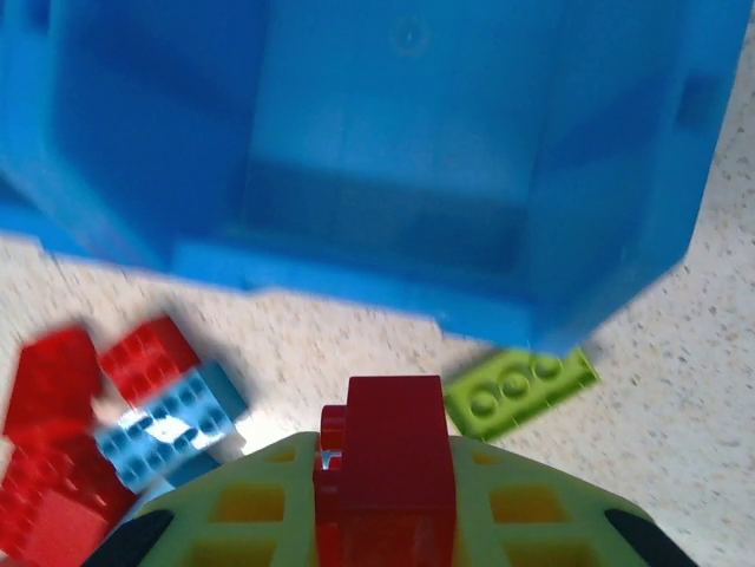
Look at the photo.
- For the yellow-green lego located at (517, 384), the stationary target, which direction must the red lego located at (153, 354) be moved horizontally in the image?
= right
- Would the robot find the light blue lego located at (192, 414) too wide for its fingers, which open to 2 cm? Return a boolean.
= True
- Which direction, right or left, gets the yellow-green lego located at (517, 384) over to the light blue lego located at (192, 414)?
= left
